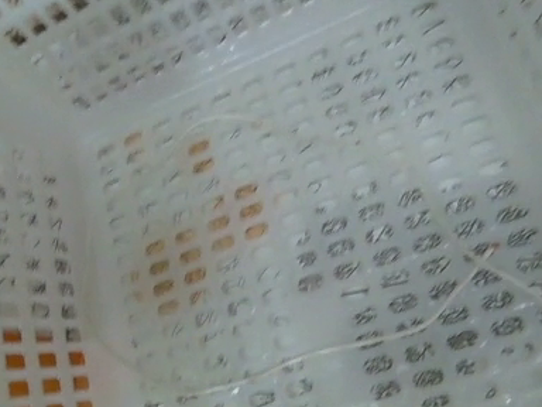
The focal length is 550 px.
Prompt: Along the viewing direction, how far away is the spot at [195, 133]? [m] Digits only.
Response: 0.256

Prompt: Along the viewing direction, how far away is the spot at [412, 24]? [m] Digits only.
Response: 0.237

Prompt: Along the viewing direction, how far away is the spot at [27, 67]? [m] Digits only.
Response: 0.243

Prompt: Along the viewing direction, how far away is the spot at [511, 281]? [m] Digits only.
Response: 0.194

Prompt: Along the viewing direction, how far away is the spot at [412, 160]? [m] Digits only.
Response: 0.220

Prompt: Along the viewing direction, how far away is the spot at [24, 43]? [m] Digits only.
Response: 0.235

